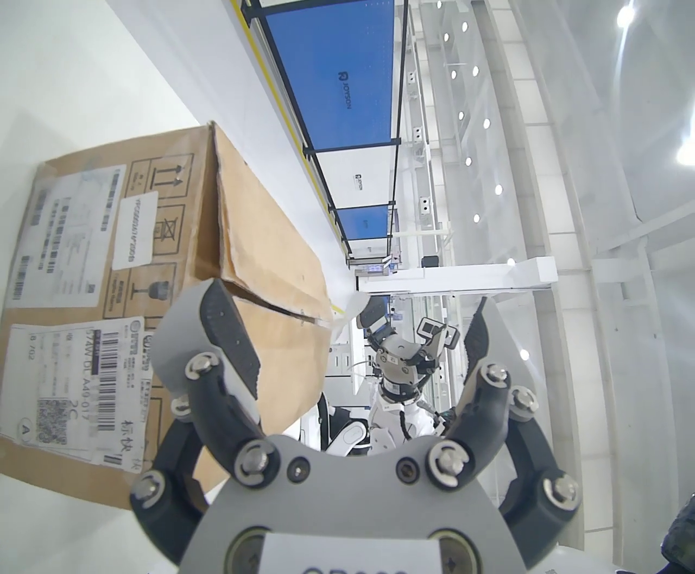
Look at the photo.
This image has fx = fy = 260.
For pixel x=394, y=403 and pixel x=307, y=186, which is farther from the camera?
pixel x=307, y=186
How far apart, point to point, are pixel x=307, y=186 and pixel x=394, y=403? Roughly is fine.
around 3.2 m
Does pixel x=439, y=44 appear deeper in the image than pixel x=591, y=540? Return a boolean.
true
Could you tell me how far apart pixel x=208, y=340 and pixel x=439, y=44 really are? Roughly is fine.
around 9.3 m
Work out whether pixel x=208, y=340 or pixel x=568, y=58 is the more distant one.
pixel x=568, y=58
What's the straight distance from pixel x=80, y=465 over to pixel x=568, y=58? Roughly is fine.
around 7.0 m
